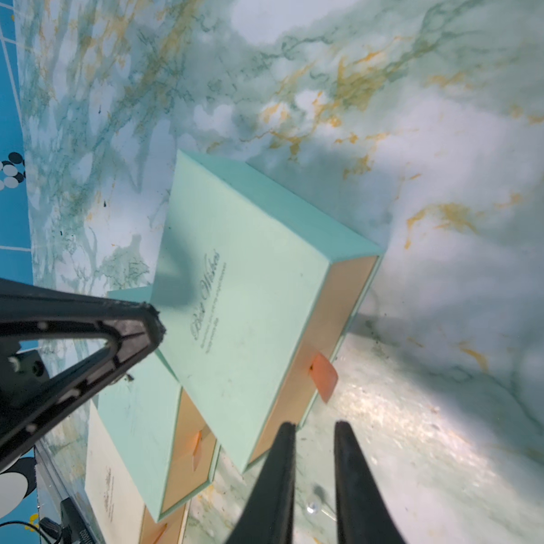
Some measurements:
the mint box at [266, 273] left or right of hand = left
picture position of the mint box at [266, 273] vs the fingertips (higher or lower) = higher
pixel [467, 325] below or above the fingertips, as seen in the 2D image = above
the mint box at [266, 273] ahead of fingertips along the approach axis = 0.028 m
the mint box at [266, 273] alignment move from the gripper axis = 0.014 m to the left, then 0.041 m up
